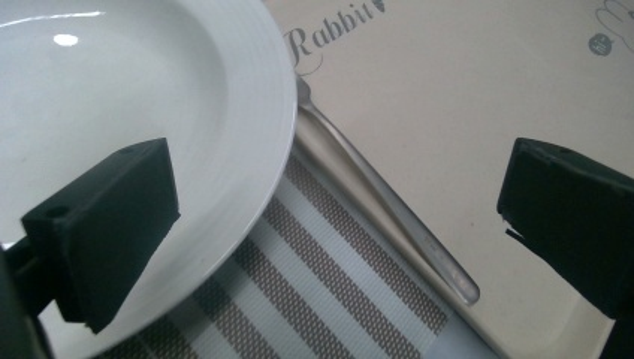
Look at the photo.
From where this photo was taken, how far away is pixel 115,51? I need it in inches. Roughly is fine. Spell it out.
Seven inches

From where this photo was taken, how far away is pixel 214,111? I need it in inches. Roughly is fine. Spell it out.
Six inches

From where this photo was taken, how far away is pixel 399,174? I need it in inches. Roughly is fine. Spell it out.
Seven inches

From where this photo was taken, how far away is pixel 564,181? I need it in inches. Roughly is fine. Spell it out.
Three inches

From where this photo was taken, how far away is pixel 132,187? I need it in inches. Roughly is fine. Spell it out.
Three inches

